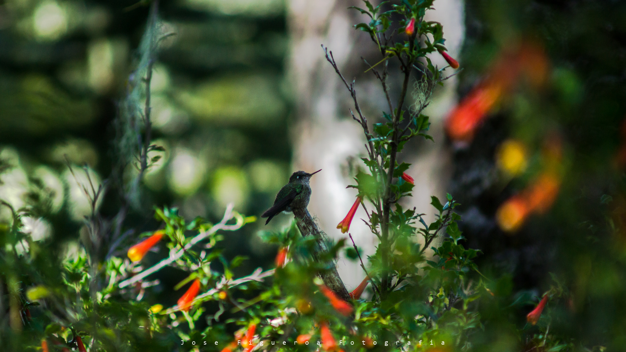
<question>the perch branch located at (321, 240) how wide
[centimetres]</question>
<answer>1.9 centimetres</answer>
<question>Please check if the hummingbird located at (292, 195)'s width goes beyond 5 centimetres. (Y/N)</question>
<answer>N</answer>
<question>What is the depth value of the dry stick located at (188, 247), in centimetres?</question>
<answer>69.4 centimetres</answer>
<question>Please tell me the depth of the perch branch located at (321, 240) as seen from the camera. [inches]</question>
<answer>23.7 inches</answer>
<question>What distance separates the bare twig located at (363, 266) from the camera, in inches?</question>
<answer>23.8 inches</answer>
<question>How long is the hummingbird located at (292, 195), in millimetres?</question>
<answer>97 millimetres</answer>
